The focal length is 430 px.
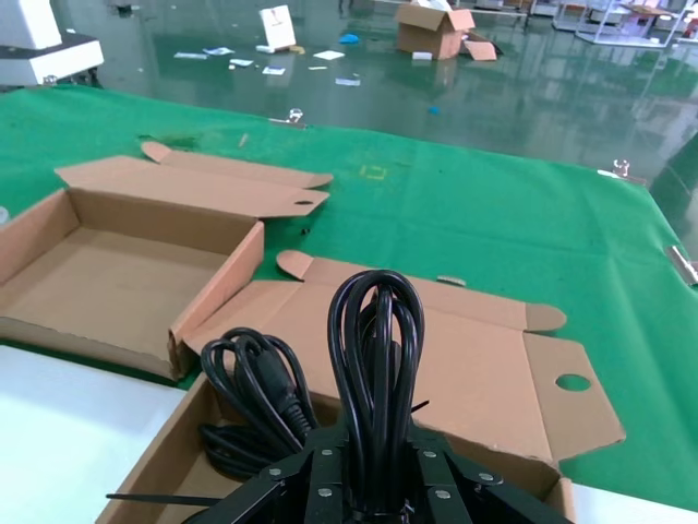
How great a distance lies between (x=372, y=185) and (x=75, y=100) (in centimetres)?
63.6

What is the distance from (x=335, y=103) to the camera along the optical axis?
3197mm

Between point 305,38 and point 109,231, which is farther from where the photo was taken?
point 305,38

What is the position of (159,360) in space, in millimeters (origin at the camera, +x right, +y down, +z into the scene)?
(-150, 75, 333)

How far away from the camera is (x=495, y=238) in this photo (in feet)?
1.826

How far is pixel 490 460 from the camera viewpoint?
273 millimetres

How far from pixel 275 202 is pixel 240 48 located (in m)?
4.191

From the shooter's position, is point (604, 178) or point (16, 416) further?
point (604, 178)

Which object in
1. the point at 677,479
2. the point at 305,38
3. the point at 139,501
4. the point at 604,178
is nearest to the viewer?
the point at 139,501

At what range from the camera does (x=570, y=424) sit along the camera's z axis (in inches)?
11.42

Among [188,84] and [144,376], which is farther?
[188,84]

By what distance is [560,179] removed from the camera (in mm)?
699

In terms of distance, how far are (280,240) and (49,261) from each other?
0.833 feet

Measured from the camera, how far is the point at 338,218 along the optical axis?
57.2 cm

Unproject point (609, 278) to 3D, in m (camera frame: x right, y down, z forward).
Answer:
(0.306, 0.017, 0.503)

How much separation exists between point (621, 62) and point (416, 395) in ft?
20.389

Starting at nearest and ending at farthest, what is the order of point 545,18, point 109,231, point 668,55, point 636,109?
point 109,231 → point 636,109 → point 668,55 → point 545,18

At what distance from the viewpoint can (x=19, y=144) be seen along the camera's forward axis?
672mm

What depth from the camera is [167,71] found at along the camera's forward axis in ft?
11.279

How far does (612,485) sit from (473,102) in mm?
3630

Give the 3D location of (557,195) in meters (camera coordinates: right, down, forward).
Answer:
(0.318, -0.106, 0.655)

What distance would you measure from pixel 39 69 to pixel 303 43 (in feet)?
8.421

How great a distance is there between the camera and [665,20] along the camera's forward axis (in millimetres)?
5831
